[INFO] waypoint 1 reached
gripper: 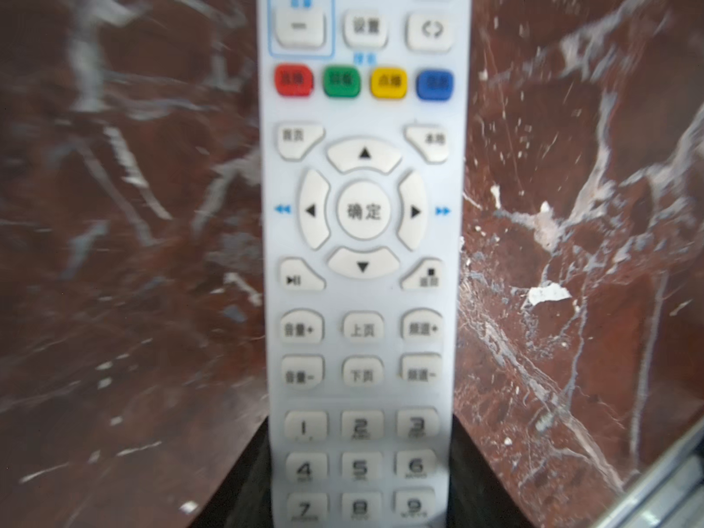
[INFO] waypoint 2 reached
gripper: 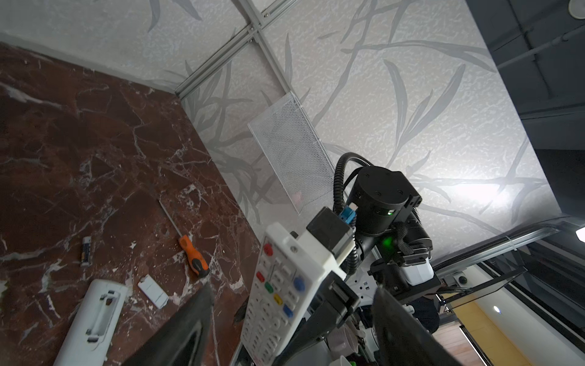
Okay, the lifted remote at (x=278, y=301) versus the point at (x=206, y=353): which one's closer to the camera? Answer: the lifted remote at (x=278, y=301)
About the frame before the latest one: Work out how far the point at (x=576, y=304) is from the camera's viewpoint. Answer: 15.6 cm
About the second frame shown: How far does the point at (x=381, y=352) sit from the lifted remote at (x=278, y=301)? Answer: 8.2 cm
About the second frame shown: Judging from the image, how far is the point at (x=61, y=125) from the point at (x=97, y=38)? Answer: 24.5 cm
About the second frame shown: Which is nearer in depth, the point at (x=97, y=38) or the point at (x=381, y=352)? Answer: the point at (x=381, y=352)
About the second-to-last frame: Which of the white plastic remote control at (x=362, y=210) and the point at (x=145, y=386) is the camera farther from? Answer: the point at (x=145, y=386)
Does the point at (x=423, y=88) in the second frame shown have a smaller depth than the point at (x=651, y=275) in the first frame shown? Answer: no
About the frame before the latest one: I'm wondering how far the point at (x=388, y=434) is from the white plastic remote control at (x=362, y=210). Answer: 5.2 cm
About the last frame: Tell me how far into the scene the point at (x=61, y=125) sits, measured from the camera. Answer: 37.5 cm
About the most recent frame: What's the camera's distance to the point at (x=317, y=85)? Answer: 73.2 cm
